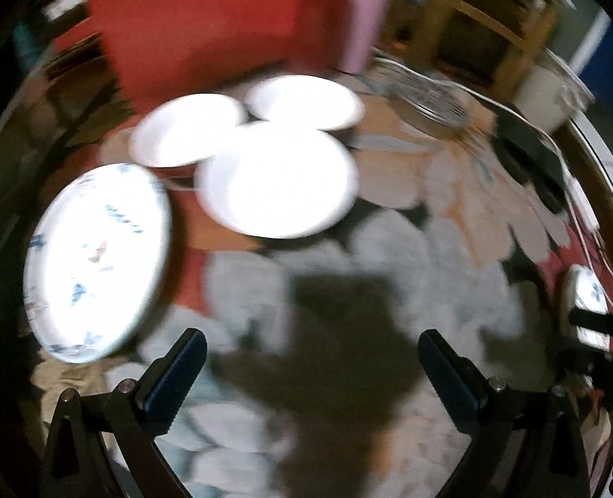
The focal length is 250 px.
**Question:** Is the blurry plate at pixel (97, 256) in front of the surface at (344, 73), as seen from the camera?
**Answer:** yes

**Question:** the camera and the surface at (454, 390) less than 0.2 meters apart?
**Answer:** yes

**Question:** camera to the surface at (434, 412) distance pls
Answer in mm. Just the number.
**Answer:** 166

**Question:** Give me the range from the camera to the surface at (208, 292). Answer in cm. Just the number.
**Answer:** 19.3

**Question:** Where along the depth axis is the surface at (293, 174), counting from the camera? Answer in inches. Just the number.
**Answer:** 8.7

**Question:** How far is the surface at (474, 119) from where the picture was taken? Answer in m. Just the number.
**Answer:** 0.358

